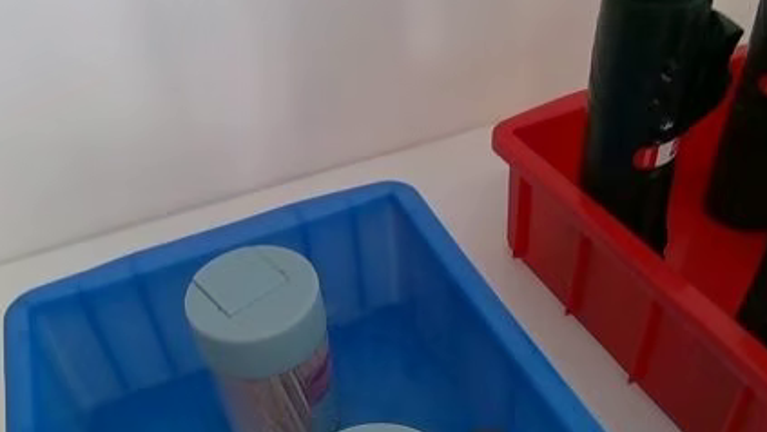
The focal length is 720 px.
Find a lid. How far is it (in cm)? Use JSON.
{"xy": [254, 307], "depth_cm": 24.7}
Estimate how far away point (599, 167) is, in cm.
29.7
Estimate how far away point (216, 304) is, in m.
0.250
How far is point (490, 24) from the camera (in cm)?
43.0
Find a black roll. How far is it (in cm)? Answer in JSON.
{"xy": [660, 53], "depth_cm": 25.3}
